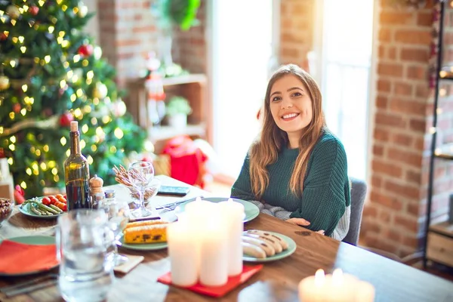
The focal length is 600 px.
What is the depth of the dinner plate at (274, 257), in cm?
164.1
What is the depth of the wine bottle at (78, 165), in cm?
197.2
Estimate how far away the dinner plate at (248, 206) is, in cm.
203.0
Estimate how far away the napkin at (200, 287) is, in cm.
148.9
